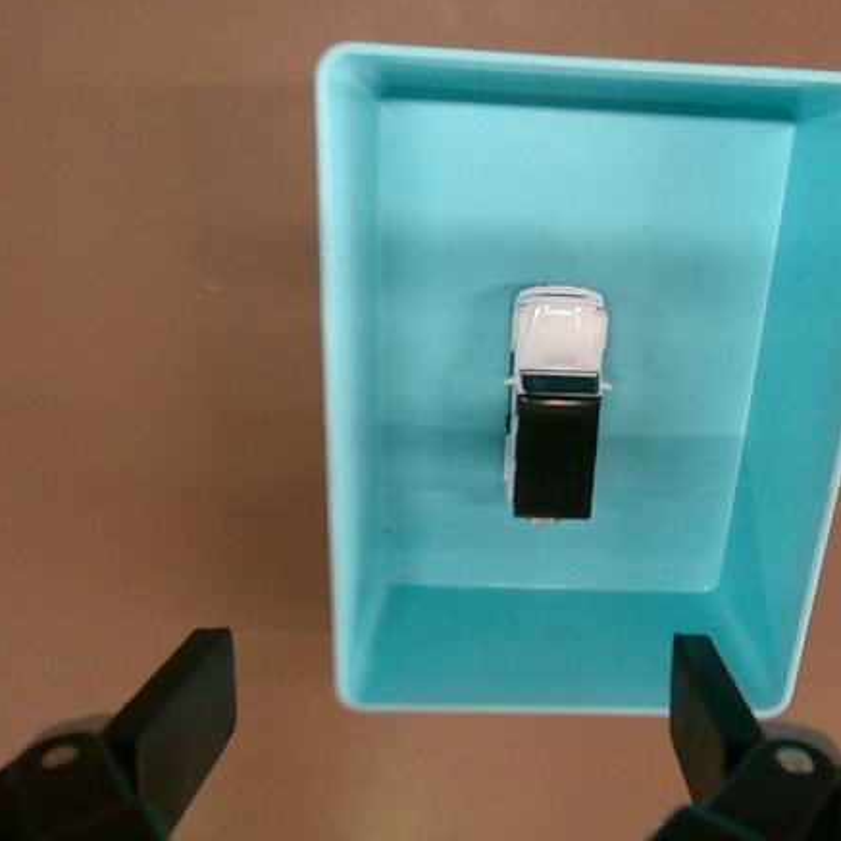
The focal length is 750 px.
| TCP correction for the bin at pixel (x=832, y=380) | right 16.6 cm, then up 3.9 cm |
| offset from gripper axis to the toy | right 3.7 cm, then up 2.4 cm |
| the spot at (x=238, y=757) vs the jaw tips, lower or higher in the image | lower |
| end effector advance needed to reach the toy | 21.9 cm |
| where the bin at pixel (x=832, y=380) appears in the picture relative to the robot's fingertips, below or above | above |
